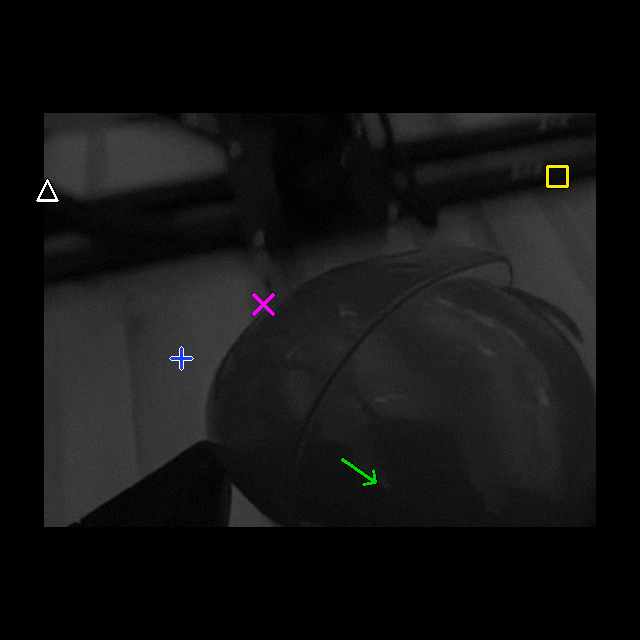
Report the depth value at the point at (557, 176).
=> 0.554 m.
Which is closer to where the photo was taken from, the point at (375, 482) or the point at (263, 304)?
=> The point at (375, 482).
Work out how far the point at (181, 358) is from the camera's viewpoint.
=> 0.467 m.
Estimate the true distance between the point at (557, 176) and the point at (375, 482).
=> 0.538 m.
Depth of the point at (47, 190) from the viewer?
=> 0.455 m.
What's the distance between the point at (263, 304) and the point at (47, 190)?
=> 0.167 m.
